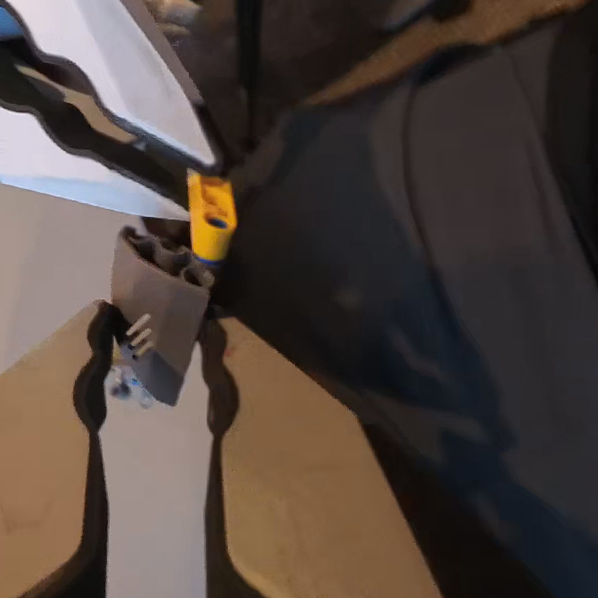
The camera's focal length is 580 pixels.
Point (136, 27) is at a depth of 12.6cm.
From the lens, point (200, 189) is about 12.6cm away.
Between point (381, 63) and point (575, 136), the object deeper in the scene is point (381, 63).
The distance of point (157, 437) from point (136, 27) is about 20.2cm.
